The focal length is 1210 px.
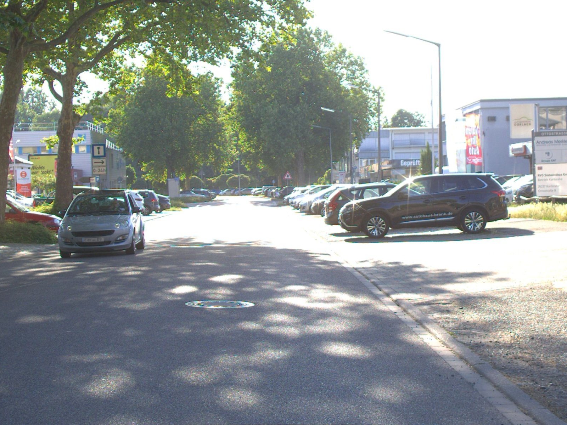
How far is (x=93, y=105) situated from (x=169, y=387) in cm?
4355

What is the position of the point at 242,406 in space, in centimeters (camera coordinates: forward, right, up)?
(865, -29, -137)

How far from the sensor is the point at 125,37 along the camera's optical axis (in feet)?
171

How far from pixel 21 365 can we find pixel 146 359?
1105 millimetres

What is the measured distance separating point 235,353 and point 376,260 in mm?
12618

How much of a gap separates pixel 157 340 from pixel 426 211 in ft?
72.3

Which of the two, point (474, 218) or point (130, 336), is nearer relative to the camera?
point (130, 336)

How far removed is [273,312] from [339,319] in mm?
999

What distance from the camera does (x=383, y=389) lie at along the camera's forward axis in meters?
9.24

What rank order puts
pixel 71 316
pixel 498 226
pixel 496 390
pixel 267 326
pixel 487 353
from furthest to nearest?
pixel 498 226 > pixel 71 316 > pixel 267 326 > pixel 487 353 > pixel 496 390

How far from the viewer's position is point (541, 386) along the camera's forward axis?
9399 mm

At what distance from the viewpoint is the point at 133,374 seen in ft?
32.8

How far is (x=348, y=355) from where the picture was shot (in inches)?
438

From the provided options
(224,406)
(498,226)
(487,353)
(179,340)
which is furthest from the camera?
(498,226)

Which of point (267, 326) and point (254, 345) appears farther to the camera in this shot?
point (267, 326)

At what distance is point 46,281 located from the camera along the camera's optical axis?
19413 millimetres

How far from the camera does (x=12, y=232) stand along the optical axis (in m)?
35.7

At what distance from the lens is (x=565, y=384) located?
9472 millimetres

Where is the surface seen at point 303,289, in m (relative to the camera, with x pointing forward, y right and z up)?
(17.66, 0.30, -1.11)

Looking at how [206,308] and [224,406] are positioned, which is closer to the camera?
[224,406]

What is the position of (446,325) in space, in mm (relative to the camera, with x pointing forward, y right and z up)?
(13312, 1788, -1231)

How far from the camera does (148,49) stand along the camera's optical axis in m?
51.0

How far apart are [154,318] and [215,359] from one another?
309 cm
